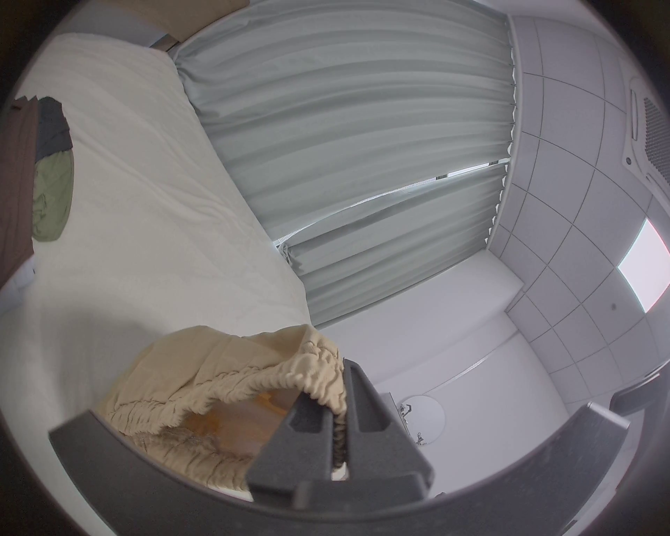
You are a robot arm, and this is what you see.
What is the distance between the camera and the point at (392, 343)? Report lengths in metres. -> That's 1.969 m.
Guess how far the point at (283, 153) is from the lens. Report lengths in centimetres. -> Depth: 94.0 cm.
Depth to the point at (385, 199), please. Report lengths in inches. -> It's about 52.3 in away.
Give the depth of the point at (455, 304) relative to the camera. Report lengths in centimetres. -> Approximately 198.9 cm.
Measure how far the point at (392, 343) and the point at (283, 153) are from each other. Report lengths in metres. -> Just about 2.113 m.
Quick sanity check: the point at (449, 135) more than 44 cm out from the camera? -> Yep
